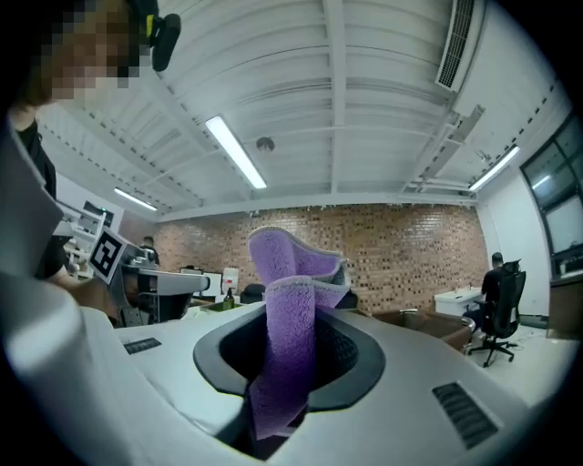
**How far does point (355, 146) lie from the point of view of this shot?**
234.5 cm.

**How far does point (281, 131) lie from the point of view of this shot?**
234.1 cm.

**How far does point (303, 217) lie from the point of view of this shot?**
361.0 cm.

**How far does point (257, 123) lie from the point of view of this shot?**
217.7 cm.

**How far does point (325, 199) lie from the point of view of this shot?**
360.5 cm.

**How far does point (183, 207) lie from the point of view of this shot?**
487.8 cm.

